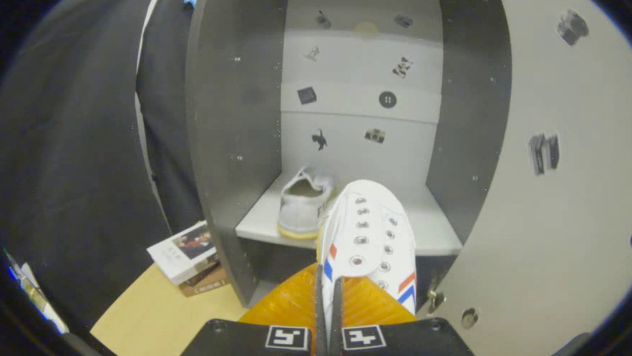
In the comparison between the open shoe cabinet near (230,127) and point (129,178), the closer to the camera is the open shoe cabinet near (230,127).
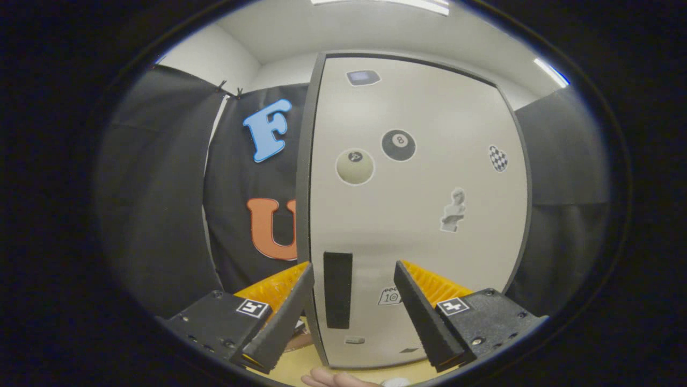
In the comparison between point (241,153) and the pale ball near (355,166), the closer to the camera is the pale ball near (355,166).
